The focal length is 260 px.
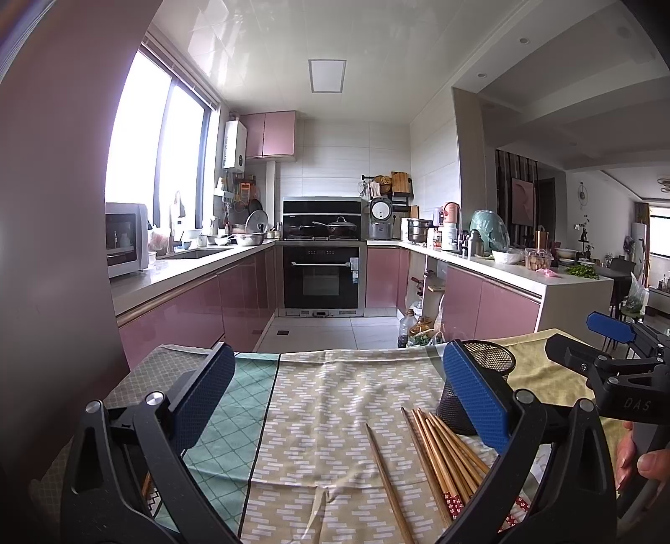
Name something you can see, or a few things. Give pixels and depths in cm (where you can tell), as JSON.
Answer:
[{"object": "cup", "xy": [456, 410]}, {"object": "single chopstick", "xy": [387, 481], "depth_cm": 18.5}]

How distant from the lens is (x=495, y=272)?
953mm

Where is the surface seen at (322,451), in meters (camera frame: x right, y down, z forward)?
(-0.017, 0.200, 0.234)

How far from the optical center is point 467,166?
1760 millimetres

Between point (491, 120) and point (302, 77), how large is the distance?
7.241 feet

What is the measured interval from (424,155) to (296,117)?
4.939 ft

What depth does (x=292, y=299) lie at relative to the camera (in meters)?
2.581

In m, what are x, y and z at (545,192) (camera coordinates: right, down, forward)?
(3.531, -1.338, 3.205)

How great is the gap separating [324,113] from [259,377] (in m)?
2.981

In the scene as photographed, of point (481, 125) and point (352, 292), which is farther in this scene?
point (352, 292)

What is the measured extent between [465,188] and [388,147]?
1.432 m

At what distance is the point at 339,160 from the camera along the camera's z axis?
2.878 metres

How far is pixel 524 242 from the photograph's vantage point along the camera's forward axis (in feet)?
10.319

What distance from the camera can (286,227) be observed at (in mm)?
2826

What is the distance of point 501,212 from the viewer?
10.162 ft

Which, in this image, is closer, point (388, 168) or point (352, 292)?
point (352, 292)

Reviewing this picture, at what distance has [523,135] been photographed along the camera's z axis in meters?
2.342
